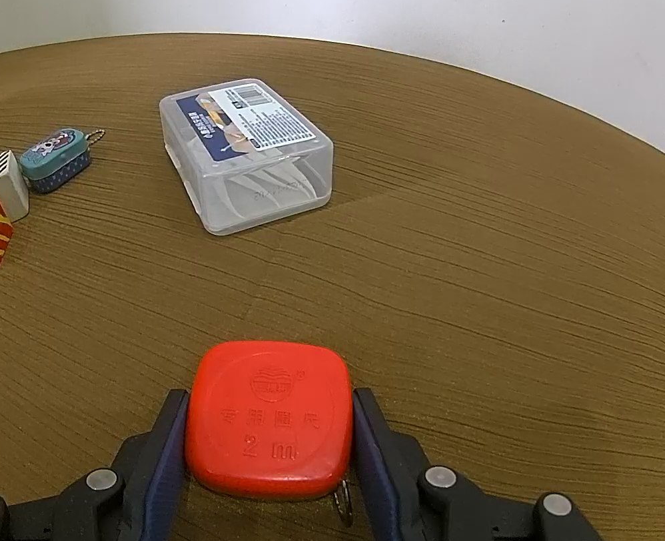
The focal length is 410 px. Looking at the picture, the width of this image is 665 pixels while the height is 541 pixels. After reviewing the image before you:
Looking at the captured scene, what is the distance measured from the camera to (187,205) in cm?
18.7

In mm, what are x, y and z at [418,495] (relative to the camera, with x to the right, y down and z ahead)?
(19, 46, 76)

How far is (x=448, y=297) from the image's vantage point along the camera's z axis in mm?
165

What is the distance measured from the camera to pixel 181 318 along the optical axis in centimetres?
14.6

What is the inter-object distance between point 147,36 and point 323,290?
1.345 ft

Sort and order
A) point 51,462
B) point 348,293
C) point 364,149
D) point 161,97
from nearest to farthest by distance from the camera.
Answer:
point 51,462 → point 348,293 → point 364,149 → point 161,97

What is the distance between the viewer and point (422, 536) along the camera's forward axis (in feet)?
0.219

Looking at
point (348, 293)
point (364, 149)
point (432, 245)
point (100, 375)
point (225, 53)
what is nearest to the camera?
point (100, 375)

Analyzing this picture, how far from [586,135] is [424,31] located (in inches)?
6.96

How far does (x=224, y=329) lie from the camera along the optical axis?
0.145 meters

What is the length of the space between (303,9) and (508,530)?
435 millimetres

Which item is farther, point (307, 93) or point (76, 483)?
point (307, 93)

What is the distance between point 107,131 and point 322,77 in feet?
0.543

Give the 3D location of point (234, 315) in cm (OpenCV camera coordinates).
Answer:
(-3.6, 1.6, 15.0)

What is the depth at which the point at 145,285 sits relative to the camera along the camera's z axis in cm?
15.5

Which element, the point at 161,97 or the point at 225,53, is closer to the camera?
the point at 161,97

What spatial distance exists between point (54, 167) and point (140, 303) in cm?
11.0

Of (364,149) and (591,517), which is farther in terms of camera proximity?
(364,149)

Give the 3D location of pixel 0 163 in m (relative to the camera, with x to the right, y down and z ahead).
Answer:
(-0.171, -0.061, 0.162)

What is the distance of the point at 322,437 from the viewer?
103 millimetres

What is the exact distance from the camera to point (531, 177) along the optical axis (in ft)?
0.768

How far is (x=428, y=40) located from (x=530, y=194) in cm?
22.2

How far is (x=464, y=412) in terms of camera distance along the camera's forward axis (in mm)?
132
